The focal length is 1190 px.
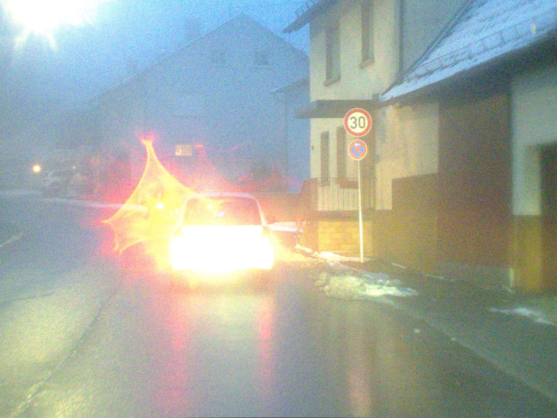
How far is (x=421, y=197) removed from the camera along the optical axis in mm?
23522

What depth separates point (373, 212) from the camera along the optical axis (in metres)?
24.7

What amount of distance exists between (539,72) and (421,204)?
6.85 metres

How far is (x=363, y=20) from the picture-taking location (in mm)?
28044

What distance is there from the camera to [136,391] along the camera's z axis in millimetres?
9068

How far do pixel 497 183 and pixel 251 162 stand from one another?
39.4 m

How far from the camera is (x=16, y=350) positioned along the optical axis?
1115 centimetres

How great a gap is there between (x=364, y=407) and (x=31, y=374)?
51.1ft

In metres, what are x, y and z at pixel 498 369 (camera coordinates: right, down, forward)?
(1.91, 1.39, 10.39)

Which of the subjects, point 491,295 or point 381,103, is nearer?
point 491,295

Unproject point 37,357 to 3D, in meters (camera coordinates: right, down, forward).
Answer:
(-2.15, 1.32, 10.64)

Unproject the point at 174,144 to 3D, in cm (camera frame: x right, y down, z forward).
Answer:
(-564, -346, 6480)

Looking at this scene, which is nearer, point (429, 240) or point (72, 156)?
point (429, 240)

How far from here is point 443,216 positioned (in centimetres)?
2196

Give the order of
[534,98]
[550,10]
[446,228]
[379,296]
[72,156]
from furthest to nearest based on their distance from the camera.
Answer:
[72,156] > [446,228] > [550,10] > [534,98] > [379,296]

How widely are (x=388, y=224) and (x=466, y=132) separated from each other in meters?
4.70

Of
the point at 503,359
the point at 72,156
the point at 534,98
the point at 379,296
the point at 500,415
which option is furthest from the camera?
the point at 72,156

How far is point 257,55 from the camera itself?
66359 millimetres

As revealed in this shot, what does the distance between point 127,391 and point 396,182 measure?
54.5 feet

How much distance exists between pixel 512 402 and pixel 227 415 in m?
2.09

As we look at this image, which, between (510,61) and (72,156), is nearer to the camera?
(510,61)

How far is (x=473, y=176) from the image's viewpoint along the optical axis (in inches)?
789

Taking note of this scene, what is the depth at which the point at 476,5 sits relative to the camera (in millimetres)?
24838
